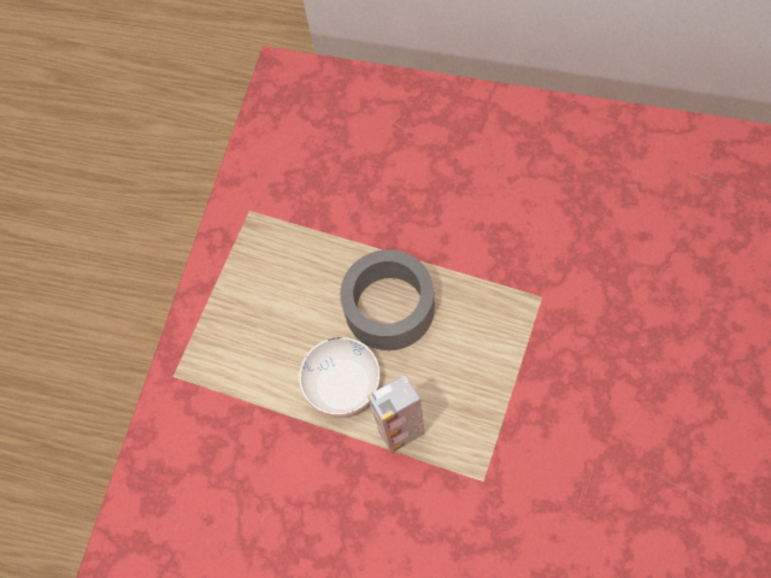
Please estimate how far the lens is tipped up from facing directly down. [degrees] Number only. 24
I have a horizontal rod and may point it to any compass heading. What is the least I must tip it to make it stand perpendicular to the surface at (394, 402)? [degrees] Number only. 90
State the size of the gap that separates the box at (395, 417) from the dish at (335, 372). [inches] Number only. 0.9
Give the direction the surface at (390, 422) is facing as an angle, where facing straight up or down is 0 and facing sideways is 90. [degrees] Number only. 89
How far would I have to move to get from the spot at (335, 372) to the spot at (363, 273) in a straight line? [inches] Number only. 4.6
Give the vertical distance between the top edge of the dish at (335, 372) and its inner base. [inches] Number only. 1.3
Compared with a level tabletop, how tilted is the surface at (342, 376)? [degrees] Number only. 0
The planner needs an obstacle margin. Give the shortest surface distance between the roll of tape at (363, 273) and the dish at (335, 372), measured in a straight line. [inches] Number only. 0.4
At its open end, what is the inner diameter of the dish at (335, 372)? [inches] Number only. 3.3
